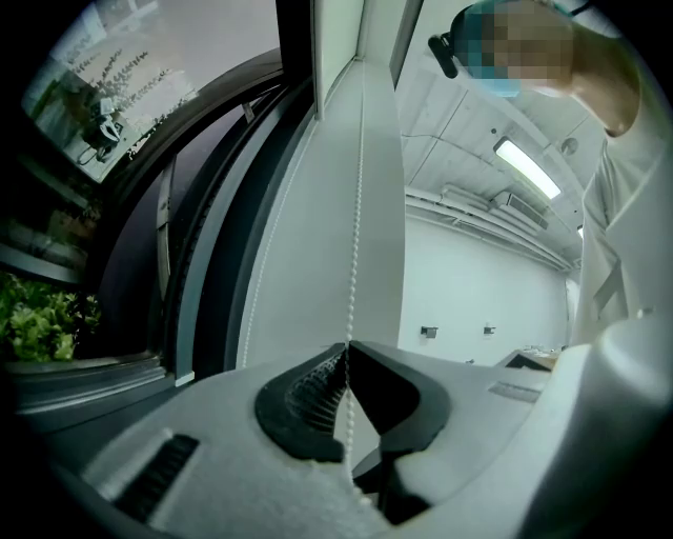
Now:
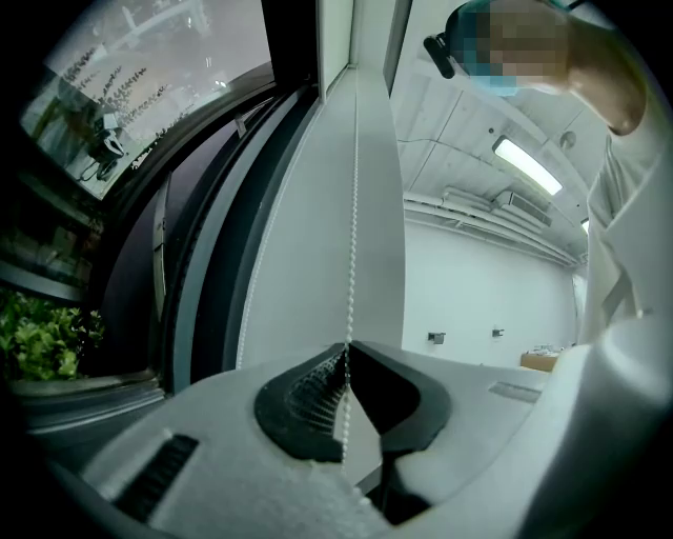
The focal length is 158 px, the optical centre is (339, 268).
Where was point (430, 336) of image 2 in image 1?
[423, 330]
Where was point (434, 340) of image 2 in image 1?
[427, 334]
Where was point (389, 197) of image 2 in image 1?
[392, 193]
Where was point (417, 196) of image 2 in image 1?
[417, 191]
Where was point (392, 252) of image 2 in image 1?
[394, 239]
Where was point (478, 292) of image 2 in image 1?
[472, 289]
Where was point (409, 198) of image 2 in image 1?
[408, 193]
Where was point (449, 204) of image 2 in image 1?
[447, 201]
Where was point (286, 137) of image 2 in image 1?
[294, 125]
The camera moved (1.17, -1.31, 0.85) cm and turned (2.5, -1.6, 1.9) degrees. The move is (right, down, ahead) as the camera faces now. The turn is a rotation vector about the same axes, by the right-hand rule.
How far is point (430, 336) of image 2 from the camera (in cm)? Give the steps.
Match in image 1: (423, 330)
Lens distortion: too large to triangulate
Depth ~ 159.5 cm
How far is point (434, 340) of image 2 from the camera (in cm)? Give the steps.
Match in image 1: (427, 334)
Lens distortion: too large to triangulate
Depth ~ 157.3 cm
